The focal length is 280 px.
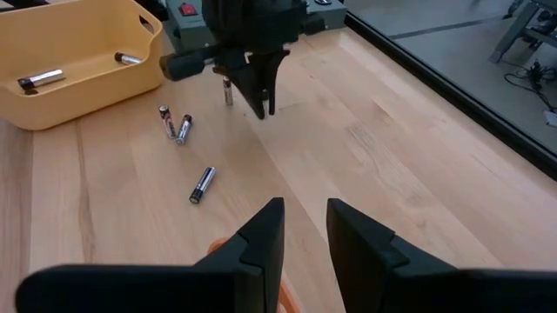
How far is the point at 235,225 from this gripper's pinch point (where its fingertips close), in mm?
175

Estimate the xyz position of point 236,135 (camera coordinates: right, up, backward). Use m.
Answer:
(-0.054, 0.028, -0.347)

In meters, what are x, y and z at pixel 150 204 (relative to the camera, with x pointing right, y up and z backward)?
(-0.126, -0.045, -0.276)

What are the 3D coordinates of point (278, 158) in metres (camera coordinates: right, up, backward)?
(-0.002, 0.000, -0.328)

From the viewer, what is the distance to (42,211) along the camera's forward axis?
26.0 cm

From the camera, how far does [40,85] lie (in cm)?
37.2

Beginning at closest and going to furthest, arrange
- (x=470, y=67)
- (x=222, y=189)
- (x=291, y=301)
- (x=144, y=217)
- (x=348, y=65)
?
(x=291, y=301)
(x=144, y=217)
(x=222, y=189)
(x=348, y=65)
(x=470, y=67)

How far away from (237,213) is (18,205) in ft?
0.666

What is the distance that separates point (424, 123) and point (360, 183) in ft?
0.517

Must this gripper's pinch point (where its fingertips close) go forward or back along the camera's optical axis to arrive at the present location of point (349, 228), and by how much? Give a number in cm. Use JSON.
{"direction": "back", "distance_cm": 3.0}

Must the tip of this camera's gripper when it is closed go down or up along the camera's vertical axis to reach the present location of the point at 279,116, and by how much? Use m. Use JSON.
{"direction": "up", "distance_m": 0.073}

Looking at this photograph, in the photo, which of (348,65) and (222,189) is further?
(348,65)

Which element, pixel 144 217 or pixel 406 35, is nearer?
pixel 144 217

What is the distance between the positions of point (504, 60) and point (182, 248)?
2993 mm

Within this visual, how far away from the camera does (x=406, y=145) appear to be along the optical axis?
0.360 meters

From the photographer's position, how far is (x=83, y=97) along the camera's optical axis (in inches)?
12.69

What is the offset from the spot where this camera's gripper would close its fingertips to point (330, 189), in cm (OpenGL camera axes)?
(4.3, -1.5, -19.7)

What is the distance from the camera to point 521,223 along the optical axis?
0.974 ft

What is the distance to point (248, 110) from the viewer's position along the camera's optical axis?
0.379 m

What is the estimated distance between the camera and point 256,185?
0.990ft

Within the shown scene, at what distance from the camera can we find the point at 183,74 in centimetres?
26.1

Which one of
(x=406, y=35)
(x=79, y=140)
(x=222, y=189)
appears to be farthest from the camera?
(x=406, y=35)

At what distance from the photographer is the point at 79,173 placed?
0.956 ft

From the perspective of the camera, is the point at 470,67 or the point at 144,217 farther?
the point at 470,67

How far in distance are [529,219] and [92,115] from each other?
1.696 ft

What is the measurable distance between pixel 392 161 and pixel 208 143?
222mm

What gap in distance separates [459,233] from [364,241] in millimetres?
272
